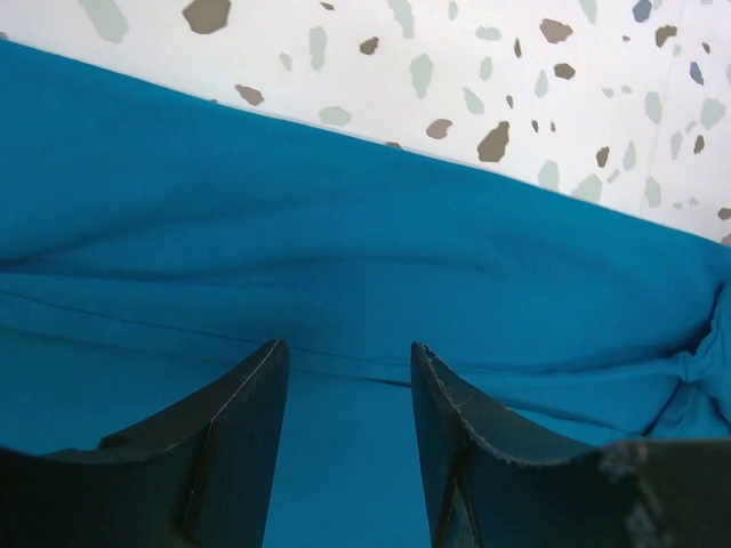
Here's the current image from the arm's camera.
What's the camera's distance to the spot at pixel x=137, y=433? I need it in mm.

Around 76 millimetres.

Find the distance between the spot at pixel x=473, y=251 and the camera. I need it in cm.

Around 21.9 centimetres.

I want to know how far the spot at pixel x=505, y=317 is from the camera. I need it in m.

Around 0.230 metres.

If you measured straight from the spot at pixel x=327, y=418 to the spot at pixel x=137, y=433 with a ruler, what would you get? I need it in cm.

Around 13.2 centimetres.

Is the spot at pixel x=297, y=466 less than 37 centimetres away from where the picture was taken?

Yes.

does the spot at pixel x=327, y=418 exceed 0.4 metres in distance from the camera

No.

